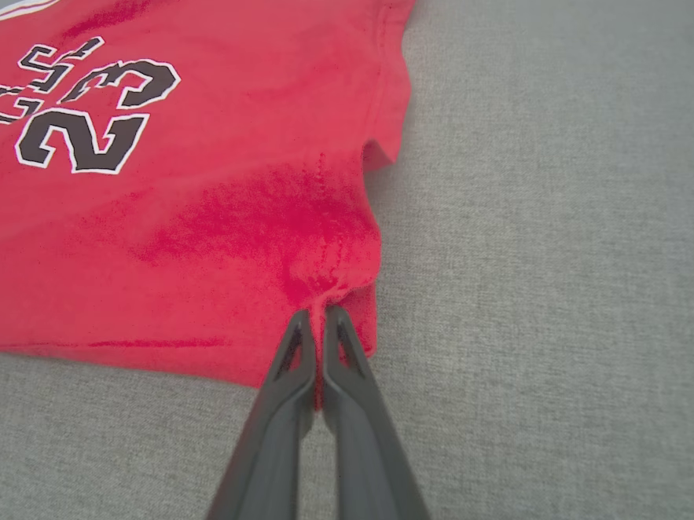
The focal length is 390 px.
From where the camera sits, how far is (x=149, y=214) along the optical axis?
0.163m

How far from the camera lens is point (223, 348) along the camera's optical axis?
0.464 ft

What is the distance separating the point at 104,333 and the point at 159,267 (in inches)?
1.34

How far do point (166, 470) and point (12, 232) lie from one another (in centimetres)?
14.0

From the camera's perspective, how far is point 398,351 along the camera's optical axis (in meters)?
0.141

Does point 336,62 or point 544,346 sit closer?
point 544,346

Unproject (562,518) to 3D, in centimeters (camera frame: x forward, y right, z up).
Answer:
(11.8, 6.3, -7.6)

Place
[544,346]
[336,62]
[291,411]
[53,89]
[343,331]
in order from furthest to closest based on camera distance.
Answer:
[53,89], [336,62], [544,346], [343,331], [291,411]

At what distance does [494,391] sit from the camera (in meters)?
0.135

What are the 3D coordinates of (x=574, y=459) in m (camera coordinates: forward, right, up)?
(0.125, 0.070, -0.061)

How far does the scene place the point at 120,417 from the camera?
140 millimetres

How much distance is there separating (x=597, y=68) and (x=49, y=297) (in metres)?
0.288

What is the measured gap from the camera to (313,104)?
19.1 centimetres

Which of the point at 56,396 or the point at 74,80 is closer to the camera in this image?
the point at 56,396

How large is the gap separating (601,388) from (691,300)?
1.92 inches

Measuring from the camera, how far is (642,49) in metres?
0.212

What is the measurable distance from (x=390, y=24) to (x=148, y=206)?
170mm

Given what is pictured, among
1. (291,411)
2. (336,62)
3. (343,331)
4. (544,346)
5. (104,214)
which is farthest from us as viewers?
(336,62)

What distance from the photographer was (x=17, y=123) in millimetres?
217

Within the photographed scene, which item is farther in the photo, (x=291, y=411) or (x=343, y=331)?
(x=343, y=331)

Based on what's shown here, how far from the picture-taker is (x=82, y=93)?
8.79 inches

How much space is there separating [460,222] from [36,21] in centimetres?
36.9

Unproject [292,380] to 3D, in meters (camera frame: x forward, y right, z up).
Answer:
(0.075, -0.011, -0.023)
